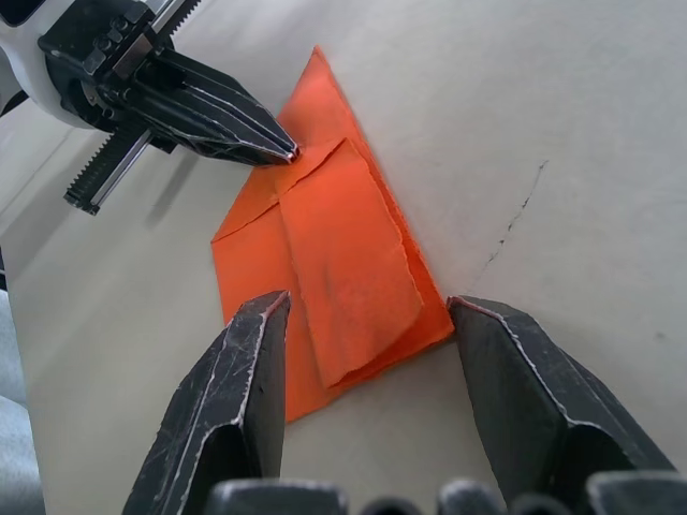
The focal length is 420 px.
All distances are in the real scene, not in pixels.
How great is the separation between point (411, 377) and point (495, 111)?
0.265 feet

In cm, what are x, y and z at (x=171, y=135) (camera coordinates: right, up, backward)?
(-6.8, 4.7, -16.5)

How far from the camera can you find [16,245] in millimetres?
282

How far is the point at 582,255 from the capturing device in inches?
3.78

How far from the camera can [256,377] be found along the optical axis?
2.60 inches

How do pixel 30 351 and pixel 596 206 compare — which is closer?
pixel 596 206

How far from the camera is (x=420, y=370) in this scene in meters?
0.102

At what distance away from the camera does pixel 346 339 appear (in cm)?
11.2

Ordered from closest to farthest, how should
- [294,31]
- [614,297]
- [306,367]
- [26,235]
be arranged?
[614,297] → [306,367] → [294,31] → [26,235]

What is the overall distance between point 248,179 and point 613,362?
0.138 meters

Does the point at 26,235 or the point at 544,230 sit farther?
the point at 26,235

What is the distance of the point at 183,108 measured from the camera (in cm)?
15.4

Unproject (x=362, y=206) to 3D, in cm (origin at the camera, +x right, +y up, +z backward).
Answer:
(0.6, 1.5, -13.0)

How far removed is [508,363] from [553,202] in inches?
2.02

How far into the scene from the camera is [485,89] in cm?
13.0

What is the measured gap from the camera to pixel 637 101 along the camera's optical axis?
105 mm

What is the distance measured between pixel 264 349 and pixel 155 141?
149 millimetres

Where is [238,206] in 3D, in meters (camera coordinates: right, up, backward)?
(-0.042, 0.019, -0.168)

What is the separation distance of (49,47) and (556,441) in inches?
7.54

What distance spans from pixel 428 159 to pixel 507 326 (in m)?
0.068

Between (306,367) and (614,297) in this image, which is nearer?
(614,297)

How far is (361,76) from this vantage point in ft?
0.532

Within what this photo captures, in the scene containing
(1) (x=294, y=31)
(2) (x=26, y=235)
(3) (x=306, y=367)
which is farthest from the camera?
(2) (x=26, y=235)
